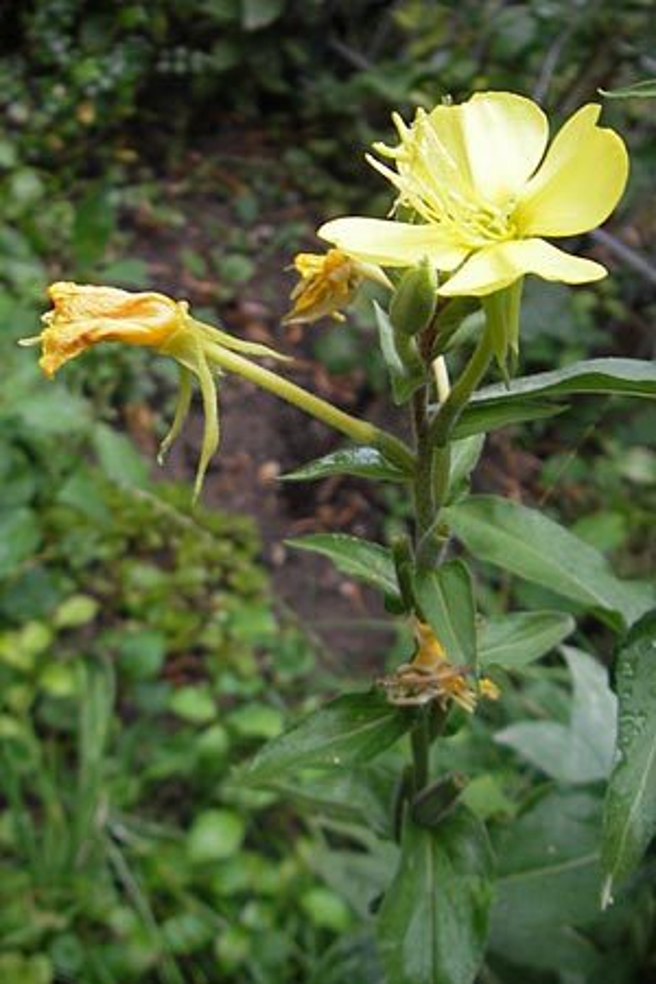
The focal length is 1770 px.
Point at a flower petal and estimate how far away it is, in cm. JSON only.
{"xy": [517, 267], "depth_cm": 28.9}
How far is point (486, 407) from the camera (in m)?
0.321
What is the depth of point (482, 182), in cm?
31.8
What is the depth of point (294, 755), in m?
0.350
